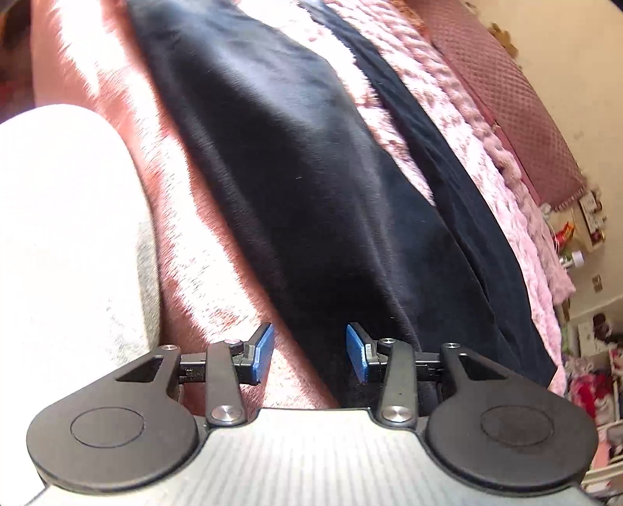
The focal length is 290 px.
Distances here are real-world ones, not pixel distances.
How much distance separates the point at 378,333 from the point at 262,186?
11.2 cm

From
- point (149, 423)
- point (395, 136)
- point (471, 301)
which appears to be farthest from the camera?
point (395, 136)

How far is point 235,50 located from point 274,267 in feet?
0.583

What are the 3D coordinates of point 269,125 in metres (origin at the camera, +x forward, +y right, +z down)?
(0.163, -0.026, -0.081)

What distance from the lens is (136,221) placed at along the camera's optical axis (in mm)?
143

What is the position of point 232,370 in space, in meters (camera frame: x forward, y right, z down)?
(0.080, -0.024, 0.034)

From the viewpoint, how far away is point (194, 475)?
39 millimetres

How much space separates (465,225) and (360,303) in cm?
25.2

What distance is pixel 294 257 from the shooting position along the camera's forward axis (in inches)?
6.51

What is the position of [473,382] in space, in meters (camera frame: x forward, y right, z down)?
(0.066, 0.045, 0.035)

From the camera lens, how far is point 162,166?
0.161 meters

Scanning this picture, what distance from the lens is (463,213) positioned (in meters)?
0.345

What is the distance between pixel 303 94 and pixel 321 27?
25.0 cm

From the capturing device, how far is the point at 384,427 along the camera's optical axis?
0.185 feet

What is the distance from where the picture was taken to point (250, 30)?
21.4 centimetres

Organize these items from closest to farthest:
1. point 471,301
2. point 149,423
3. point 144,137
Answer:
point 149,423 < point 144,137 < point 471,301

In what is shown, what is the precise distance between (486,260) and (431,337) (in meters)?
0.208

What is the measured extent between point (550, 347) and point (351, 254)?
24.77 inches

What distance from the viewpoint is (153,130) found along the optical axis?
160 mm

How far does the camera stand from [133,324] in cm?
11.4

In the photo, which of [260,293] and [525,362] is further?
[525,362]

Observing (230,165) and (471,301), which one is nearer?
(230,165)
